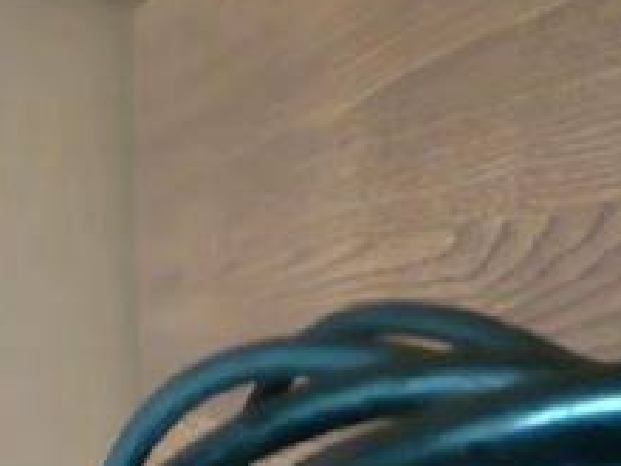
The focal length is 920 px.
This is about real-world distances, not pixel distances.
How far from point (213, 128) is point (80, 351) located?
0.266 m

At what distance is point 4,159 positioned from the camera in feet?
2.715

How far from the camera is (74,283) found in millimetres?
851

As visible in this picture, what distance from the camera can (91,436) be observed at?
844mm

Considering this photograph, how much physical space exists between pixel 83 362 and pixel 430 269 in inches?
18.55

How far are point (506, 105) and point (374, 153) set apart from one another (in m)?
0.113

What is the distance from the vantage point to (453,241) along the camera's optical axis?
1.518ft

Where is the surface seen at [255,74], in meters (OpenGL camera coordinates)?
(-0.039, 0.113, -0.656)

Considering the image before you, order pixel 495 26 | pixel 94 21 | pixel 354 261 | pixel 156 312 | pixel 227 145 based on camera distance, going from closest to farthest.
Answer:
pixel 495 26
pixel 354 261
pixel 227 145
pixel 156 312
pixel 94 21

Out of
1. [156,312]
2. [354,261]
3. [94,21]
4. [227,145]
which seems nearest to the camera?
[354,261]

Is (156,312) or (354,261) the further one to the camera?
(156,312)

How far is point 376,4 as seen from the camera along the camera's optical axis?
1.716ft

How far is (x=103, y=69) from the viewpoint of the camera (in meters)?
0.885

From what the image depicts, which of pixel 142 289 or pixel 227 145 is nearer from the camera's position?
pixel 227 145

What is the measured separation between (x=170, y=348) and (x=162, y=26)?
0.283 meters

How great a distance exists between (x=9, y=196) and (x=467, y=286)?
20.24 inches

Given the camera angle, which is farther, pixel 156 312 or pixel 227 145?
pixel 156 312

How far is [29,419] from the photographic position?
32.16 inches

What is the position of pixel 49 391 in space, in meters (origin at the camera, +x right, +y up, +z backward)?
(-0.235, -0.143, -0.828)

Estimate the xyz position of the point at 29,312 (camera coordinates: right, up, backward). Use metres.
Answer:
(-0.252, -0.071, -0.826)

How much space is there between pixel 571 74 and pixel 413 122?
11.5cm

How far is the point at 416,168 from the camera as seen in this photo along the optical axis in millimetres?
489

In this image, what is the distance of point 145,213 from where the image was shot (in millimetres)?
847
